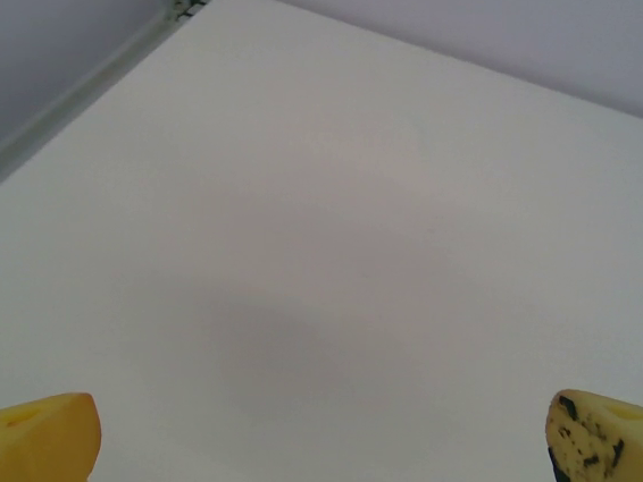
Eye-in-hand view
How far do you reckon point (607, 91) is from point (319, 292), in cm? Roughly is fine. 38 cm
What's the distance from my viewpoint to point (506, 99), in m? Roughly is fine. 0.43 m
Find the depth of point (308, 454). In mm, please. 223 mm
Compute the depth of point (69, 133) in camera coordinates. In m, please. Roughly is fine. 0.33 m
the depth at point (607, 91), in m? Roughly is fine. 0.45 m
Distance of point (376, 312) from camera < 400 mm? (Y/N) Y
